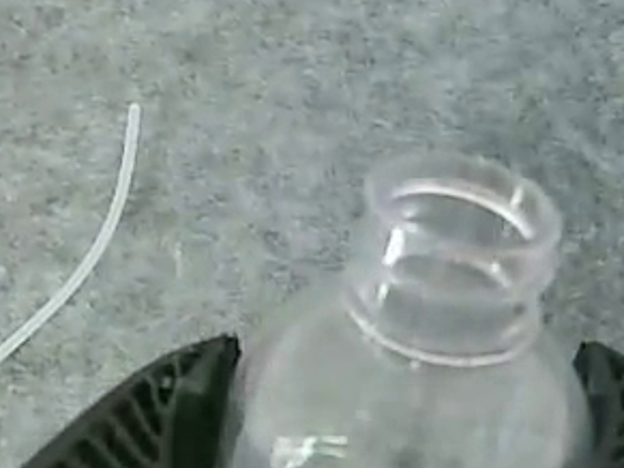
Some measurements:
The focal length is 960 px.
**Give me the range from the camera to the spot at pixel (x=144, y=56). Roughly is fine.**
30 centimeters.

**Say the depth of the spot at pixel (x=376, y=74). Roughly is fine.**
It's about 29 centimeters away.

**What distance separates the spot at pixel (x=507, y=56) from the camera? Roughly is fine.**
I'd say 29 centimeters.

